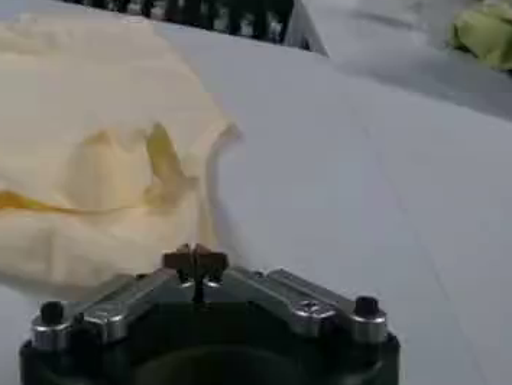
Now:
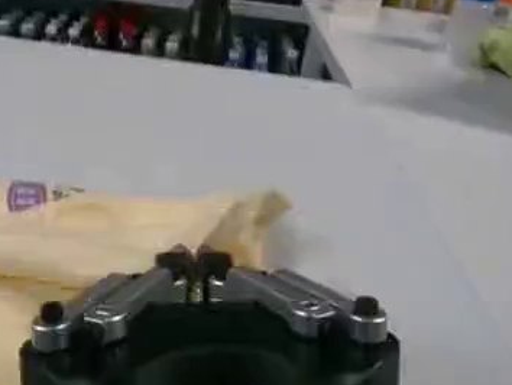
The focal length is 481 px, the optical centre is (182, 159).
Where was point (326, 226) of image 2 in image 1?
[294, 178]
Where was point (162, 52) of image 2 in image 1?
[149, 16]
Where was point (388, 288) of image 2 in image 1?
[345, 232]
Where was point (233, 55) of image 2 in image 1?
[218, 25]
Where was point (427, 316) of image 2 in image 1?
[377, 256]
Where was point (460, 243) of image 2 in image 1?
[414, 199]
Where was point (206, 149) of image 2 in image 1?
[187, 105]
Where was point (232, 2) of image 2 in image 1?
out of view
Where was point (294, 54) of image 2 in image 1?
[277, 27]
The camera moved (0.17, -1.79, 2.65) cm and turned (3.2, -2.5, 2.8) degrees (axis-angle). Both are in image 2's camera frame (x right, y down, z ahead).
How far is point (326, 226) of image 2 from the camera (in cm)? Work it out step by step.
Match in image 1: (294, 178)
Lens distortion: small
With the camera's turn undone = (294, 178) rotated by (-3.2, 2.5, -2.8) degrees = (318, 199)
Parallax in y = 199 - 226 = -27 px
Pixels from centre = 199 - 159 = 40 px
Depth = (focal length × move down - pixels from centre × move ahead) / parallax = (481 × (-1.79) - 40 × 2.65) / (-27) = (-860.99 - 106) / (-27) = -966.99 / (-27) = 35.8 cm
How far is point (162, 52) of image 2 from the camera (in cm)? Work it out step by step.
Match in image 1: (149, 16)
Lens distortion: small
With the camera's turn undone = (149, 16) rotated by (-3.2, 2.5, -2.8) degrees = (164, 46)
Parallax in y = 46 - 52 = -6 px, too small to triangulate
Depth ≈ 141.1 cm
